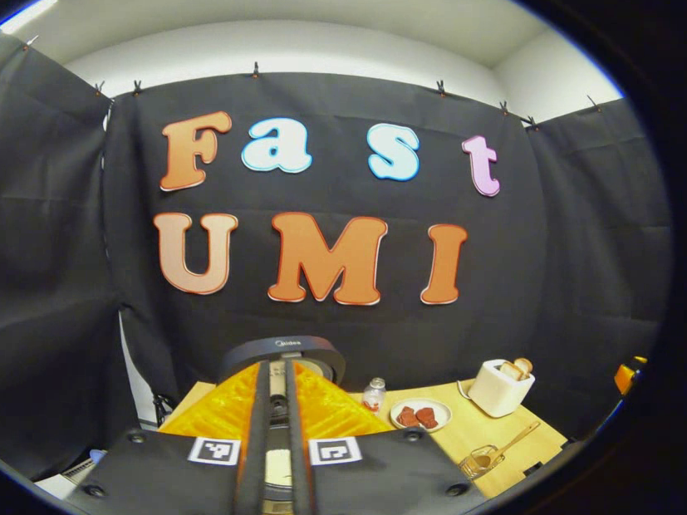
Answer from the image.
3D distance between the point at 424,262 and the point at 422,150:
45.9 cm
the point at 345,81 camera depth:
83.7 cm
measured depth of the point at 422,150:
88.9 cm
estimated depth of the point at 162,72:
68.5 cm
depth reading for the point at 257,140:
78.8 cm
